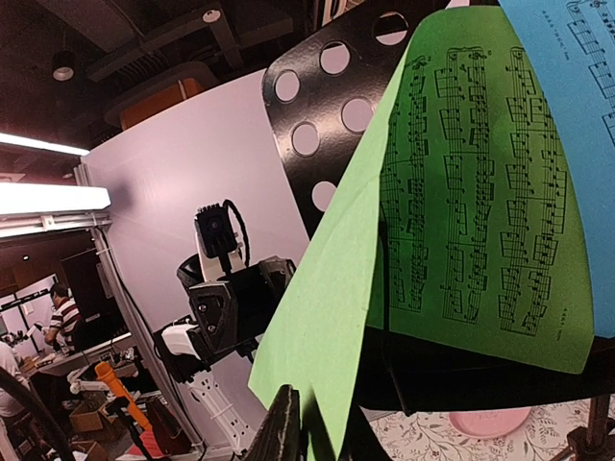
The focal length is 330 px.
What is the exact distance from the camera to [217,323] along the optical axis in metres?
0.278

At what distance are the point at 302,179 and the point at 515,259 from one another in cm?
15.1

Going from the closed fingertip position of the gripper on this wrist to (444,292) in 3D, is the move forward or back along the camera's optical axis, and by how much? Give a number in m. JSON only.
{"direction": "forward", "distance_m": 0.100}

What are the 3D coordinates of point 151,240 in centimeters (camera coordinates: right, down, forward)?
(-40.3, 2.9, 77.0)

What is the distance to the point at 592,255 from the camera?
0.414 feet

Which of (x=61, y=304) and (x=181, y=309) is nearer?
(x=181, y=309)

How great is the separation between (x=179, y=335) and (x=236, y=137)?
0.469 metres

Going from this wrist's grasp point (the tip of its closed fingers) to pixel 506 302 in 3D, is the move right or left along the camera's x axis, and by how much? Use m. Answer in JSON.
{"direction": "right", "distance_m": 0.116}

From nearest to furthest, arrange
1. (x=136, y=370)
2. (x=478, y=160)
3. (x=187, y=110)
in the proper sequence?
(x=478, y=160)
(x=187, y=110)
(x=136, y=370)

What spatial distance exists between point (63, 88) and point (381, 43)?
11.744 ft

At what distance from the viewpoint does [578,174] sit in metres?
0.126

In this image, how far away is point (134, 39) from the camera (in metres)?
2.093

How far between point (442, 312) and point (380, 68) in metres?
0.161

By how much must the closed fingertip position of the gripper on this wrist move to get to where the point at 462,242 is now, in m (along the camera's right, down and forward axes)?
(0.089, -0.044, 0.085)

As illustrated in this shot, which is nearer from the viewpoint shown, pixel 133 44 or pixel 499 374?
pixel 499 374

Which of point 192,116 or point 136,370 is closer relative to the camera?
point 192,116

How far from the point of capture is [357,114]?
200 mm

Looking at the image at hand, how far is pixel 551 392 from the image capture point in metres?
0.142

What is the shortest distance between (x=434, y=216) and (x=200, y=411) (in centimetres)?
89.7

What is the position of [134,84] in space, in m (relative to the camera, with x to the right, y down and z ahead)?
(-1.729, -1.433, 2.698)

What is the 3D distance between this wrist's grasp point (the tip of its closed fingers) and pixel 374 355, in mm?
150

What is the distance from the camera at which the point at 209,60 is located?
2869 millimetres

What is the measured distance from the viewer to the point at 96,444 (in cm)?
149.5

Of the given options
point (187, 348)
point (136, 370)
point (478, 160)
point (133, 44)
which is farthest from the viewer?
point (133, 44)

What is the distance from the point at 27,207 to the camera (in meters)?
0.420

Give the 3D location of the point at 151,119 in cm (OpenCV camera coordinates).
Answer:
(-40.6, -28.2, 74.3)

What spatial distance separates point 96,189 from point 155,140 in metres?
0.198
